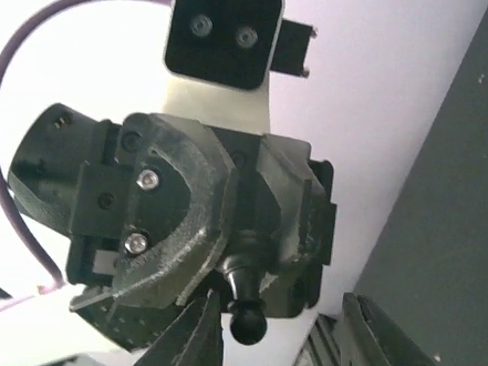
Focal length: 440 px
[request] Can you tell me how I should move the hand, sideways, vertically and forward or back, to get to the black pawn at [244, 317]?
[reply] 0.8 cm to the left, 0.3 cm up and 0.3 cm back
